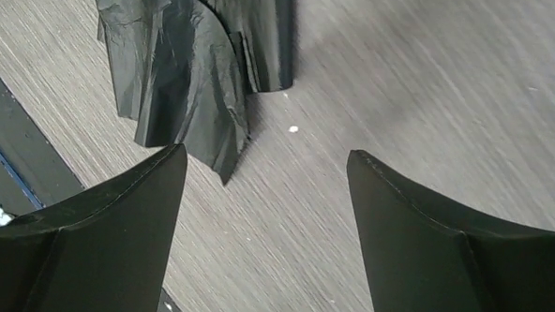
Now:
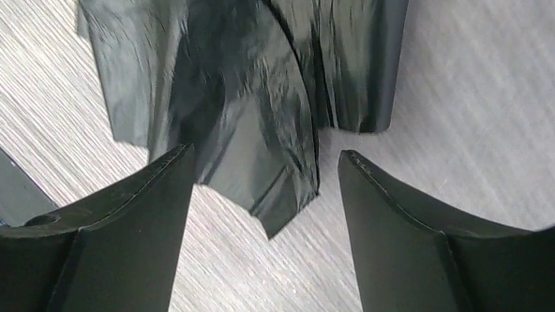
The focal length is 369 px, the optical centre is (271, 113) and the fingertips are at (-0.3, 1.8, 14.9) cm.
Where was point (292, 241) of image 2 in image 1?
[243, 191]
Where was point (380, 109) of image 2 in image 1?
[284, 76]
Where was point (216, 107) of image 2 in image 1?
[184, 82]
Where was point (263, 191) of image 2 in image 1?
[219, 148]
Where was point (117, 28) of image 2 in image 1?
[123, 33]
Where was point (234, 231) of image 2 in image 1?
[202, 187]
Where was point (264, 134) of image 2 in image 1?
[217, 103]
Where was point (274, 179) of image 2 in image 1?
[224, 137]
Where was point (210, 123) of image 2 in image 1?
[181, 96]
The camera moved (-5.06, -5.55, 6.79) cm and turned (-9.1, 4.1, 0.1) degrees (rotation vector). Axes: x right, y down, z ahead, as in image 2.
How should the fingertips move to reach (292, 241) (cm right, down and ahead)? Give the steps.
Match in image 1: (243, 191)
Lens distortion: small
Corrected for the turn = (243, 191) rotated by (9.1, -4.1, -0.1) degrees = (217, 132)
Disparity in y = 132 − 241 = -109 px
Pixels from centre = 132 − 113 = 19 px
Depth = (focal length × move down − pixels from centre × move ahead) ÷ disparity = (369 × (-5.55) − 19 × 6.79) ÷ (-109) = (-2047.95 − 129.01) ÷ (-109) = -2176.96 ÷ (-109) = 20.0 cm
Right of the camera = (x − centre x) × depth ÷ focal length = (292 − 271) × 20.0 ÷ 369 = 1.1 cm
Down from the camera = (y − centre y) × depth ÷ focal length = (241 − 113) × 20.0 ÷ 369 = 6.9 cm
From the fingertips = (right, down, depth) − fingertips = (1.1, 6.9, 20.0) − (-0.3, 1.8, 14.9) = (1.4, 5.1, 5.1) cm
Between the fingers? no
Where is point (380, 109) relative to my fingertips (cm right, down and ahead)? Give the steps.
Match in image 1: (284, 76)
Lens distortion: small
Corrected for the turn = (284, 76) rotated by (9.1, -4.1, -0.1) degrees = (257, 15)
Disparity in x = 257 − 380 = -123 px
Pixels from centre = 257 − 271 = -14 px
Depth = (focal length × move right − pixels from centre × move ahead) ÷ disparity = (369 × (-5.06) − (-14) × 6.79) ÷ (-123) = (-1867.14 − (-95.06)) ÷ (-123) = -1772.08 ÷ (-123) = 14.4 cm
Right of the camera = (x − centre x) × depth ÷ focal length = (380 − 271) × 14.4 ÷ 369 = 4.3 cm
Down from the camera = (y − centre y) × depth ÷ focal length = (109 − 113) × 14.4 ÷ 369 = -0.2 cm
From the fingertips = (right, down, depth) − fingertips = (4.3, -0.2, 14.4) − (-0.3, 1.8, 14.9) = (4.6, -2.0, -0.5) cm
Between the fingers? maybe
